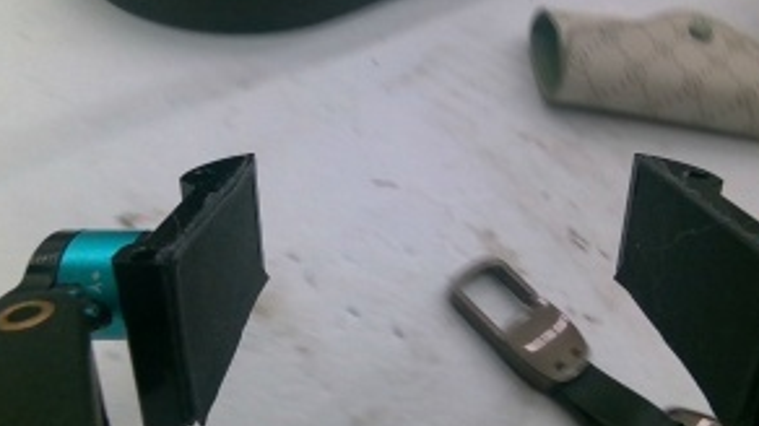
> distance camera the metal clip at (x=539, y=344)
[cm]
15.9 cm
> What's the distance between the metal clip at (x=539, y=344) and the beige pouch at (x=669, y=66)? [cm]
13.6 cm
